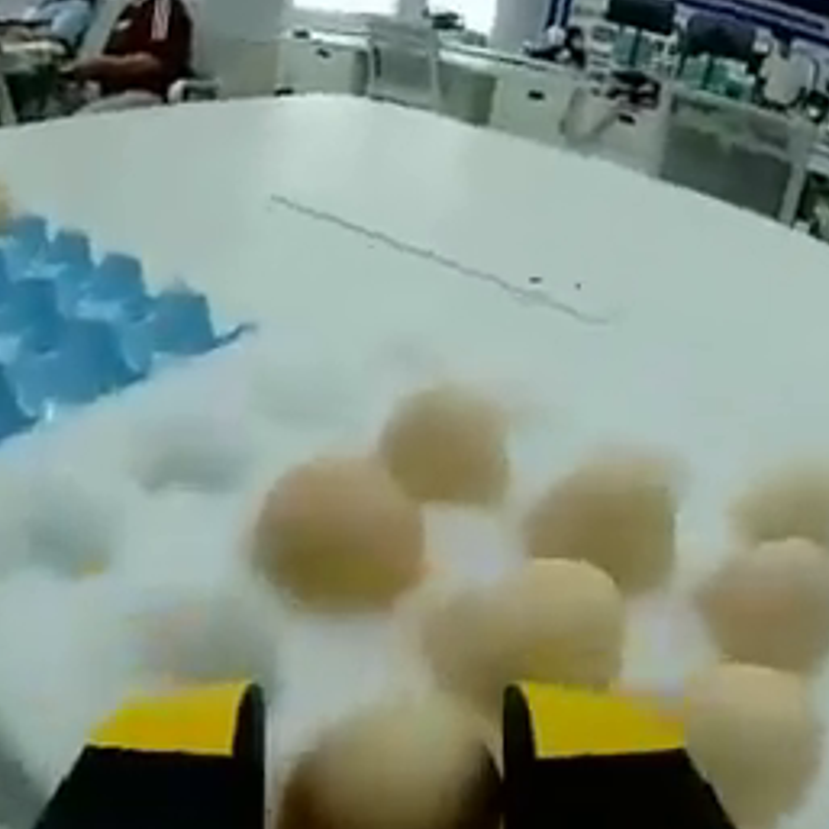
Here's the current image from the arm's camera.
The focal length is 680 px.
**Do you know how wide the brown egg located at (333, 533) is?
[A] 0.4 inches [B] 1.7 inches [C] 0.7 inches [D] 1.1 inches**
[B]

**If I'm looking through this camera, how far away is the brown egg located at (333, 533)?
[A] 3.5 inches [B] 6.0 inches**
[B]

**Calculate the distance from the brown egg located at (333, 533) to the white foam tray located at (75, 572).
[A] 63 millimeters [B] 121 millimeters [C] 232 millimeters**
[A]

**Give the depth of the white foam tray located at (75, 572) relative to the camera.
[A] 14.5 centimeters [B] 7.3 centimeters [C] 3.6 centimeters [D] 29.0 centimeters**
[A]

